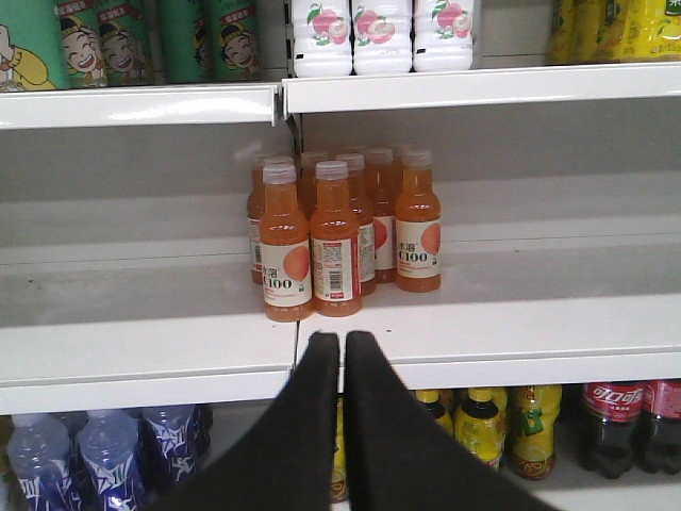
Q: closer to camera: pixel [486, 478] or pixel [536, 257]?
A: pixel [486, 478]
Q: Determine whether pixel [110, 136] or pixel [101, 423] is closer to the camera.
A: pixel [101, 423]
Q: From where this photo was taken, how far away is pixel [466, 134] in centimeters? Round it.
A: 84 cm
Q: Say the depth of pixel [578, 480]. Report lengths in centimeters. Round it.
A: 79 cm
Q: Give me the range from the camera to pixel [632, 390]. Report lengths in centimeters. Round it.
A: 74 cm
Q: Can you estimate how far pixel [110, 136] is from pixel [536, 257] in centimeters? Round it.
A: 70 cm
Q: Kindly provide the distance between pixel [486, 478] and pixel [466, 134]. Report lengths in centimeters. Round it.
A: 82 cm
